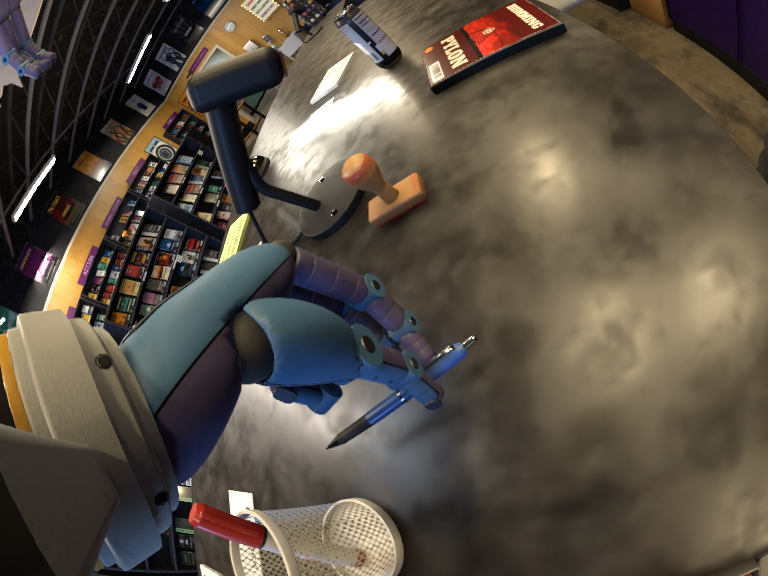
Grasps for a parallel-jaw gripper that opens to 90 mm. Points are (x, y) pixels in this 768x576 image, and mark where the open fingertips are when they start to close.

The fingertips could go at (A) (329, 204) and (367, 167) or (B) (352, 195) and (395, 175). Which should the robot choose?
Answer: B

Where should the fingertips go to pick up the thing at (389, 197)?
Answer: [[352, 200], [395, 159]]

